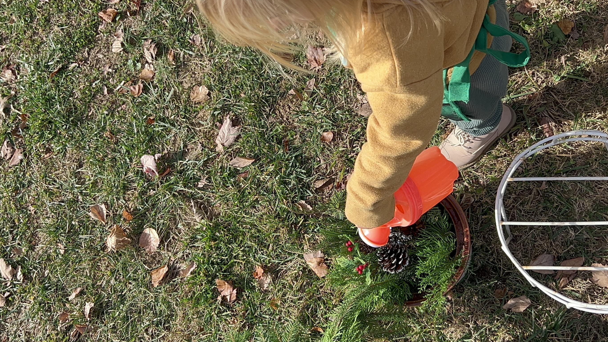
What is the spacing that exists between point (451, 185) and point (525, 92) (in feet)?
3.29

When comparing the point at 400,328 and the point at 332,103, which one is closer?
the point at 400,328

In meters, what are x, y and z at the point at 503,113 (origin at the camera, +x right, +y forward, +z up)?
(1.00, 2.47, 0.29)

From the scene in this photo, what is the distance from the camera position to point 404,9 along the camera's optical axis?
1.23 metres

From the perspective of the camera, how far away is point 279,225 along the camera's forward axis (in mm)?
2841

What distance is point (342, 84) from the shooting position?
9.49 ft

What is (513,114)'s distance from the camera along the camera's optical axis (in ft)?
8.27

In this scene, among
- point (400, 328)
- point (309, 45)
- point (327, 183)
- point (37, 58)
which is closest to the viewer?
point (309, 45)

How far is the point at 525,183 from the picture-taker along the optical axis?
8.38 feet

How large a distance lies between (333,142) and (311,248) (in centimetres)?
62

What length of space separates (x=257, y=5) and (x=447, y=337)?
2044 mm

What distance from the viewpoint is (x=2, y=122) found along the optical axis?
3.39 meters

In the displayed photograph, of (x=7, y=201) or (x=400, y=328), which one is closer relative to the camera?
(x=400, y=328)

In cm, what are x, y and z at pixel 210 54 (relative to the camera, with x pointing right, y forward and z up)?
(-59, 313, 73)

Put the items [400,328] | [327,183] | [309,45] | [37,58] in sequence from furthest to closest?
[37,58] → [327,183] → [400,328] → [309,45]

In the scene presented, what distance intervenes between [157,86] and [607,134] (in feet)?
8.24

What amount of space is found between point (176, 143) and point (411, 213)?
1725 mm

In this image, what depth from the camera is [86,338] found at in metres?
3.00

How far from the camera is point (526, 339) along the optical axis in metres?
2.43

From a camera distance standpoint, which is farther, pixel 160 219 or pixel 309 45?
pixel 160 219

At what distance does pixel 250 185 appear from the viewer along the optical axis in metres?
2.92

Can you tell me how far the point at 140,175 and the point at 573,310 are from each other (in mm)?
2518

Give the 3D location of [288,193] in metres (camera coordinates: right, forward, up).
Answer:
(-0.09, 2.86, -0.13)
